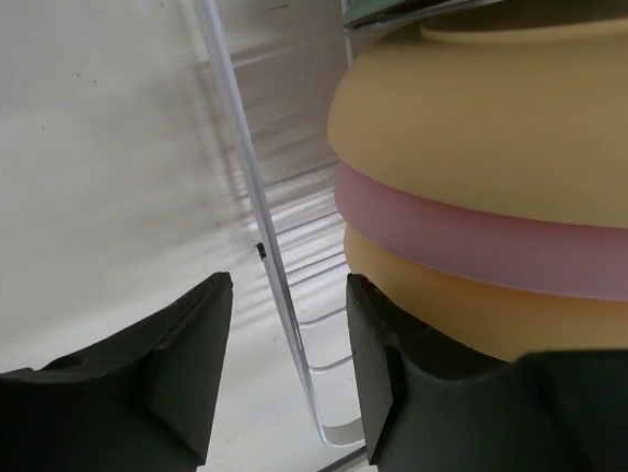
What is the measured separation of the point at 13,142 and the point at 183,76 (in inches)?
3.01

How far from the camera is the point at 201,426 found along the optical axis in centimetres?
11.7

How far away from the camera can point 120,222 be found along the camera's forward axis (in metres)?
0.213

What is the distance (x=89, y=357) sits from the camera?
0.077m

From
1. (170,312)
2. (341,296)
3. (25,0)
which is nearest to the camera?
(170,312)

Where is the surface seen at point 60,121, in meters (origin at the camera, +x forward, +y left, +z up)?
(0.178, 0.108, 0.049)

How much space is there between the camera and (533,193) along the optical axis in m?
0.090

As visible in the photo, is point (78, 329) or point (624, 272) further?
point (78, 329)

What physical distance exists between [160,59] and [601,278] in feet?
0.585

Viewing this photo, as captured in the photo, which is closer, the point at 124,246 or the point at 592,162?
the point at 592,162

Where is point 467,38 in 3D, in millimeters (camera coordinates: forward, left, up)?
(110, -39, 50)

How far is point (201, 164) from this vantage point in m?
0.215

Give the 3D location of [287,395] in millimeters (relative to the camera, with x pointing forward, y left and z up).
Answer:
(347, 22, -130)

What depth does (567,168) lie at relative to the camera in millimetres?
86

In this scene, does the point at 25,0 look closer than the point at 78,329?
Yes

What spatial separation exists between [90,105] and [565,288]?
0.186 meters

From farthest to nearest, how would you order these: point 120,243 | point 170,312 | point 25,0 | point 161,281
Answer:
point 161,281, point 120,243, point 25,0, point 170,312

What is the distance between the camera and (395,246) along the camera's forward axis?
0.400 feet

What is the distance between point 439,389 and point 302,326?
0.859ft

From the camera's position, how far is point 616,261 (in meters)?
0.088

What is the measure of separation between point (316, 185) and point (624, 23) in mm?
175

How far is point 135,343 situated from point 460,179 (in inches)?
3.12

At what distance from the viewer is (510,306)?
109 mm
